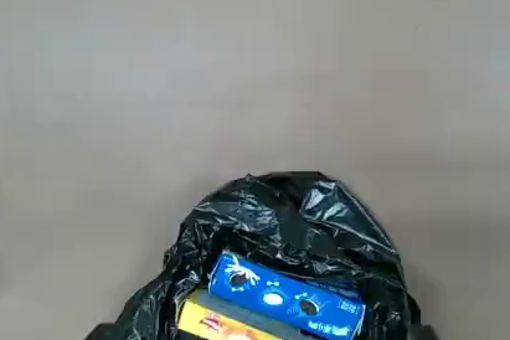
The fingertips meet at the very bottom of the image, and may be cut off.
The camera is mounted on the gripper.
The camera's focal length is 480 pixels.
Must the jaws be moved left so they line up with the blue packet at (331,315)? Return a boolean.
false
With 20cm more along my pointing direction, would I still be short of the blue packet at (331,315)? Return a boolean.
true
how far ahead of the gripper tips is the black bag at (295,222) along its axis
I'd say 13.3in.
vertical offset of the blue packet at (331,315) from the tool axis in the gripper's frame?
It's 6.2in down in the gripper's frame.
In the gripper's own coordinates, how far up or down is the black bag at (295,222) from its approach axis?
Move the gripper 1.6in down.
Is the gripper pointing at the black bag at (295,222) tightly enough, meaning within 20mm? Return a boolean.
false
